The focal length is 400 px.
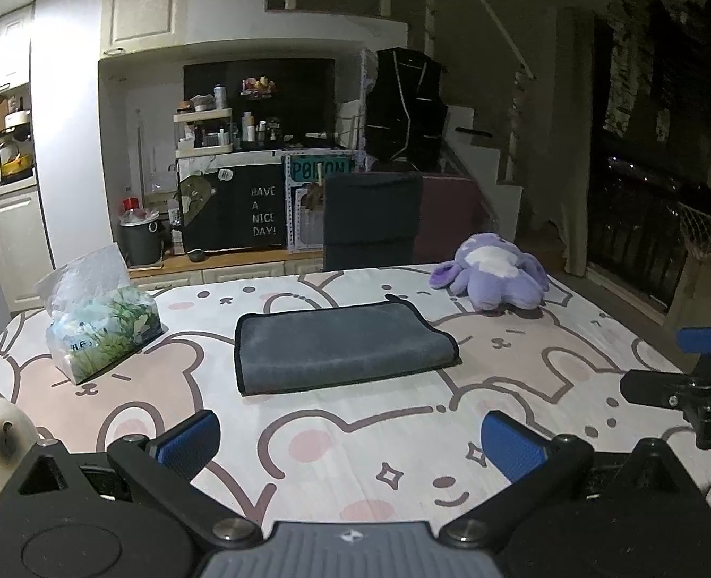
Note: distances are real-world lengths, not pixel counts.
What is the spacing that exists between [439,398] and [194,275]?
2007 millimetres

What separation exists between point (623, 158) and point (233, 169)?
2.79 metres

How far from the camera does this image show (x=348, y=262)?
1.50 meters

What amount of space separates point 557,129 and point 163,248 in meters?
3.08

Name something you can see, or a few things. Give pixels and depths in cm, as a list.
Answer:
- folded grey towel [341, 346]: 55.0 cm
- table [351, 443]: 40.7 cm

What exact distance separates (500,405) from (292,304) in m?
0.39

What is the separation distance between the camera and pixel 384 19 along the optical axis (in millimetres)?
1847

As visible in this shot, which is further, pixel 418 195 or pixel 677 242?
pixel 677 242

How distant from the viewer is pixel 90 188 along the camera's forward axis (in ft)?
5.86

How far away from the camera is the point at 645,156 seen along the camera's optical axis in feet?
7.33

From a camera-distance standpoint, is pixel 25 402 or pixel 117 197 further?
pixel 117 197

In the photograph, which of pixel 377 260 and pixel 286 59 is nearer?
pixel 377 260

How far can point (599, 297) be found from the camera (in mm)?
2540

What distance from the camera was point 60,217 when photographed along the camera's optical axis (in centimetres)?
178.3

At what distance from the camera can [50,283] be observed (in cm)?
43.3

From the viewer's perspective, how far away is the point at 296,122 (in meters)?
2.39

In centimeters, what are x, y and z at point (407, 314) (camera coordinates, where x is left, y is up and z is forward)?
(-8.5, -4.2, 65.3)

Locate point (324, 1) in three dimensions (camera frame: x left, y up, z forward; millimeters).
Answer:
(164, 1597, 1765)
